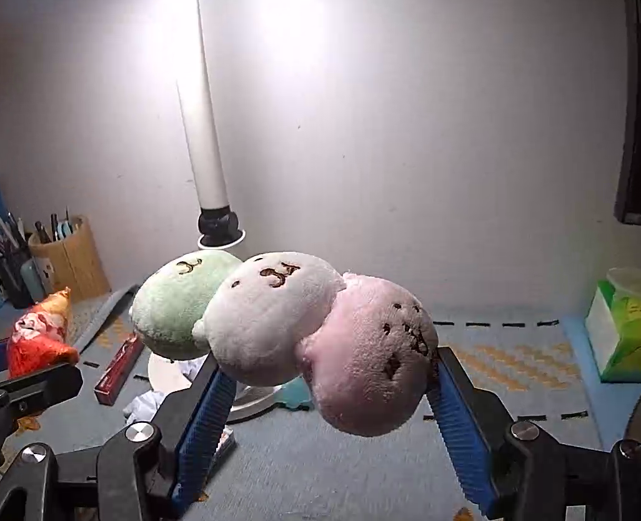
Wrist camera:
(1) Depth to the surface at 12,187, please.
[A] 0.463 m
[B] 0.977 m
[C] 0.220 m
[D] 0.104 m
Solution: [A] 0.463 m
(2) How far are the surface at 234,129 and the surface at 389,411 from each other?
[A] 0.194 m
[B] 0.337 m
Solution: [B] 0.337 m
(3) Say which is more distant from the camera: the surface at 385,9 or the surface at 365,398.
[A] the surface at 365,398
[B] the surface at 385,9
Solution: [B] the surface at 385,9
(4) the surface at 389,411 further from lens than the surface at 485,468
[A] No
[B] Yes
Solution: [B] Yes
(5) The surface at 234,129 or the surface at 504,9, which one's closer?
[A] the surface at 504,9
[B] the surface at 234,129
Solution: [A] the surface at 504,9
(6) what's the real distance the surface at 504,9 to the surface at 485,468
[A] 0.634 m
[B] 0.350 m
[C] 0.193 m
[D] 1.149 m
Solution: [B] 0.350 m
